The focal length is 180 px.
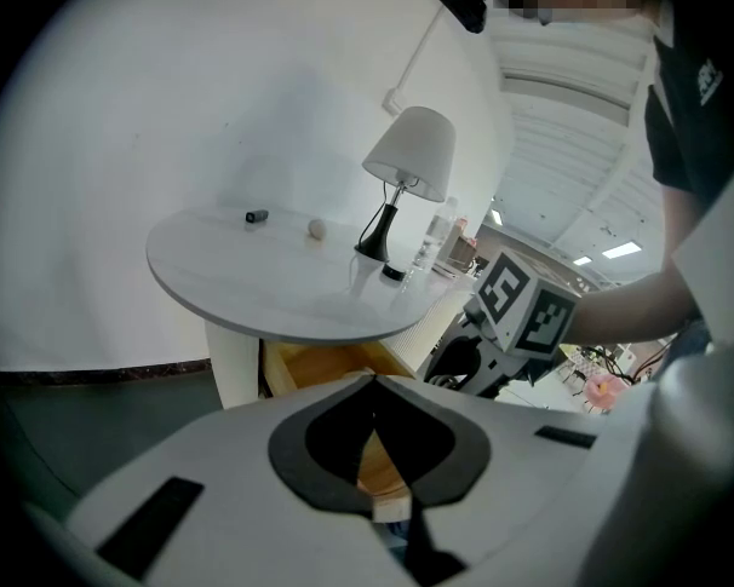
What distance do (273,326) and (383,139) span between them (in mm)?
425

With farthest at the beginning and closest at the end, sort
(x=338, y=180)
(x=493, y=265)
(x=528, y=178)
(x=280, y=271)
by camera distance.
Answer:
(x=528, y=178), (x=338, y=180), (x=280, y=271), (x=493, y=265)

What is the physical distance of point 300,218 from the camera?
542 mm

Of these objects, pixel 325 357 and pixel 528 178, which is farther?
pixel 528 178

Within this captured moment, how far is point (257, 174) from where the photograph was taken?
1.518 feet

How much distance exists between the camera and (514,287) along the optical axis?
128mm

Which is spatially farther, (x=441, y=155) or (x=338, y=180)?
(x=338, y=180)

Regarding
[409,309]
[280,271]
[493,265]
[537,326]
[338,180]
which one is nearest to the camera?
[537,326]

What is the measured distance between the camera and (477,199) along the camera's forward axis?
156.1cm

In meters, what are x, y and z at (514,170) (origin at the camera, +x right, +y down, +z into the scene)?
(2.482, -2.080, 2.185)

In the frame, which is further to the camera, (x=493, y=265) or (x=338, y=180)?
(x=338, y=180)

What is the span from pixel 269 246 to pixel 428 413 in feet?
1.012

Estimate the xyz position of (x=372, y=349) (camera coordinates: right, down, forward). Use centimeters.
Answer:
(1.2, 12.8, 40.8)

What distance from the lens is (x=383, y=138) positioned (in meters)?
0.328

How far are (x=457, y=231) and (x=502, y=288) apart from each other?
147.9cm

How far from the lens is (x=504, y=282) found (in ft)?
0.467

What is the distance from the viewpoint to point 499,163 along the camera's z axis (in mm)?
1519

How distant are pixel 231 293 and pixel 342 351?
34.3cm

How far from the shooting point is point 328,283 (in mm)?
243

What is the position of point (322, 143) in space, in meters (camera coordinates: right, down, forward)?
(-0.160, -0.531, 0.524)

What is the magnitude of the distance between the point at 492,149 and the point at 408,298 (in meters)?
2.058

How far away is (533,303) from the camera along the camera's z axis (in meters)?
0.109

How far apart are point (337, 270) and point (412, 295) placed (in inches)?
5.46
